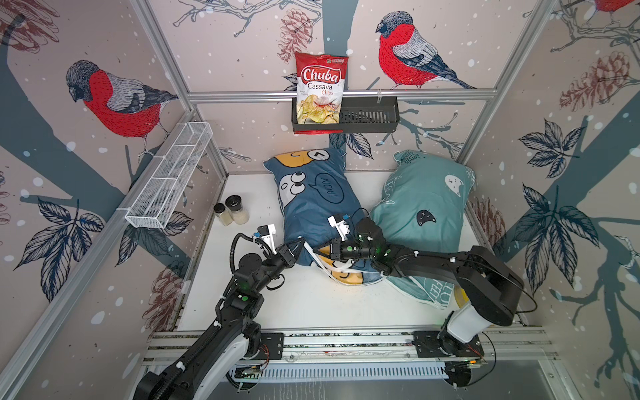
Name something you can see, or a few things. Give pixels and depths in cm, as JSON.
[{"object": "aluminium frame crossbar", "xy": [426, 96], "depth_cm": 94.3}, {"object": "small black-lid spice jar", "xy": [219, 208], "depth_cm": 98.4}, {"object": "large black-lid spice jar", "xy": [233, 202], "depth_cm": 97.1}, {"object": "red Chuba chips bag", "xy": [320, 79], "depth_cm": 84.3}, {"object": "white wire mesh basket", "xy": [171, 171], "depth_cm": 81.2}, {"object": "black wire shelf basket", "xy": [359, 117], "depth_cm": 108.3}]
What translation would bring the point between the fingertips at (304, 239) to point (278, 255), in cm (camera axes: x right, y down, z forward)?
-6.7, 3.3, -7.0
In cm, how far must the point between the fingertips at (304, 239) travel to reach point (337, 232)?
10.9
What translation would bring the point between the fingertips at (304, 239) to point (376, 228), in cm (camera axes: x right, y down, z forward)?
20.6, -5.3, -12.0
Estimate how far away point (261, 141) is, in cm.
114.4
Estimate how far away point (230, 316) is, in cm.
56.4
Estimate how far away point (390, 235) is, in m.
0.868
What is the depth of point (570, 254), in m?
0.674
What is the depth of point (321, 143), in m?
1.164
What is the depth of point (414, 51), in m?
0.866
